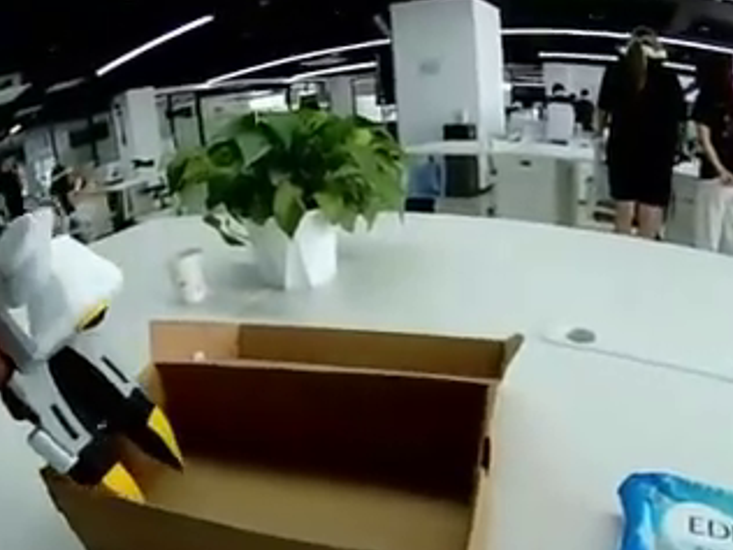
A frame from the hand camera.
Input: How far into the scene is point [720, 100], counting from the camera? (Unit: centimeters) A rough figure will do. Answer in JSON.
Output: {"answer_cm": 214}
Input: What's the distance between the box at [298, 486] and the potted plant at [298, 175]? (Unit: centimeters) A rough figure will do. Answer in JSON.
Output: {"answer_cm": 47}
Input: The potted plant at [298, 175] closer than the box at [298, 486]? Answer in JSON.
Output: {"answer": false}
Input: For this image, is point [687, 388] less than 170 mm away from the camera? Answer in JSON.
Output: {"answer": false}
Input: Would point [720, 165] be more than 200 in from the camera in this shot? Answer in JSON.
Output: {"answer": false}
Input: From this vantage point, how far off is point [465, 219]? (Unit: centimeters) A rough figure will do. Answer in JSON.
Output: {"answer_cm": 120}
